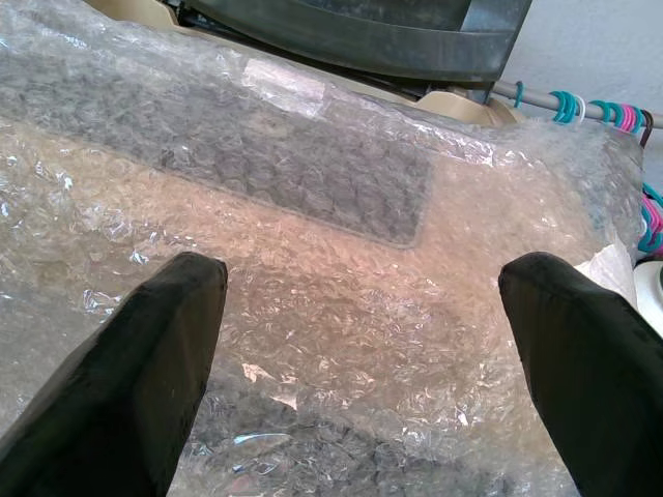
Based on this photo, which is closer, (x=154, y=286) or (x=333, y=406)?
(x=154, y=286)

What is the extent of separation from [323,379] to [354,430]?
18mm

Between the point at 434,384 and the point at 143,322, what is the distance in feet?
0.337

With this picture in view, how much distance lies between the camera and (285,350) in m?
0.135

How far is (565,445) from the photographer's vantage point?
7.8 cm

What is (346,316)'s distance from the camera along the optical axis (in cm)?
14.1

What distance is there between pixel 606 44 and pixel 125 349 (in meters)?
0.707

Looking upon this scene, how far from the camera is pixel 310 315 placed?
0.457 feet

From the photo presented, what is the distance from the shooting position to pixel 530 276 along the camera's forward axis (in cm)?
9.0

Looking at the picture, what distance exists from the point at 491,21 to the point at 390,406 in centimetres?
43.0

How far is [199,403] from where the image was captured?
0.090m

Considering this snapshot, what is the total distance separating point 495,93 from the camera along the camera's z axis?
0.458 m

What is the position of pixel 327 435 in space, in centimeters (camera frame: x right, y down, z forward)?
(-0.1, 5.9, 12.9)

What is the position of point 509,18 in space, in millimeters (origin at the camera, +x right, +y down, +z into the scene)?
(178, -227, 418)

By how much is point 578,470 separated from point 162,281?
8.3cm

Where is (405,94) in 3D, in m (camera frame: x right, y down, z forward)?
(0.085, -0.172, 0.482)

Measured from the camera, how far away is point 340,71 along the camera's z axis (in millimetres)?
489

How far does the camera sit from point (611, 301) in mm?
73

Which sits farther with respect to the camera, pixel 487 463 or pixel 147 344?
pixel 487 463

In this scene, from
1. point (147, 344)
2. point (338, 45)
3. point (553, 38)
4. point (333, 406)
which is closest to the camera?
point (147, 344)

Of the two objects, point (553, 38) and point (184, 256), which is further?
point (553, 38)

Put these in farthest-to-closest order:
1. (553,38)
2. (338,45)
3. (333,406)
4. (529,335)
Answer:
1. (553,38)
2. (338,45)
3. (333,406)
4. (529,335)
